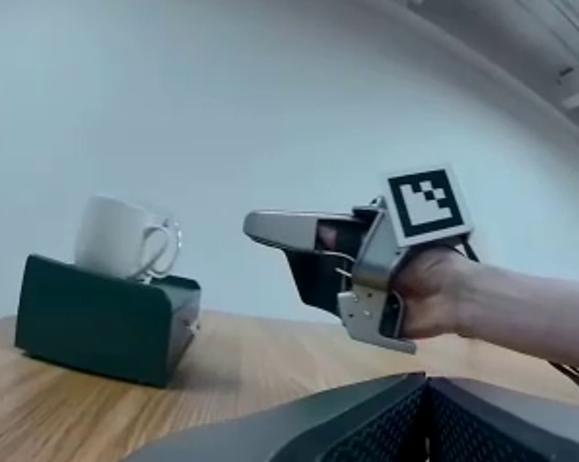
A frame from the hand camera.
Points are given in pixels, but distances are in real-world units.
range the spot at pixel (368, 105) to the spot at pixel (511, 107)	1.22 meters
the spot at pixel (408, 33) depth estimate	1.49 meters
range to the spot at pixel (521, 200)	1.52 meters
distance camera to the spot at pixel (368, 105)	1.39 meters
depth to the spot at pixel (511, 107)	1.59 meters
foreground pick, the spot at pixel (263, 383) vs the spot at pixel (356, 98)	the spot at pixel (263, 383)
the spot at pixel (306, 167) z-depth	1.32 meters
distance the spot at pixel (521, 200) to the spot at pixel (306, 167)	1.47 meters
